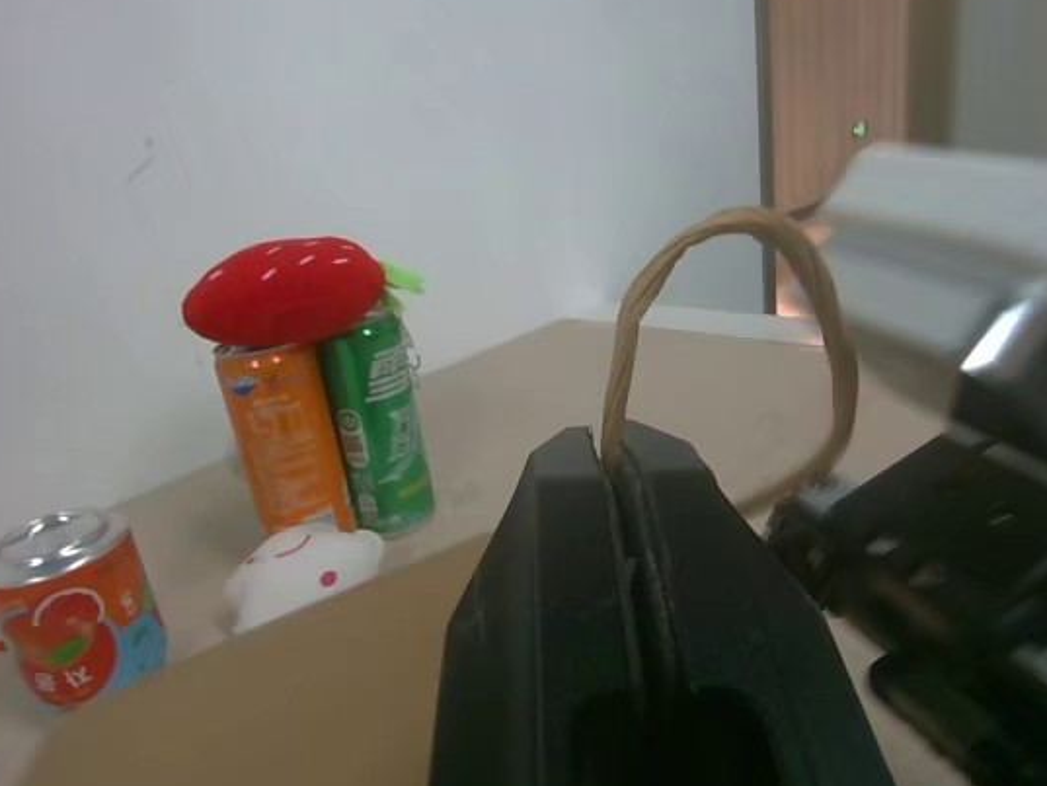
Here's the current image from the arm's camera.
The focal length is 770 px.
Cropping in from just one edge, from which edge, bottom or top, would the red plush cap seen at 281,291 survive longer than the smaller can seen at 63,582?
Answer:
Bottom
If the smaller can seen at 63,582 had been mistakenly moved to exactly where the orange can seen at 271,387 is, which way would it need to go back in the image, left or right?
Answer:
Left
Which vertical edge of the picture, left or right, is nearest to the smaller can seen at 63,582?
Answer:
Left
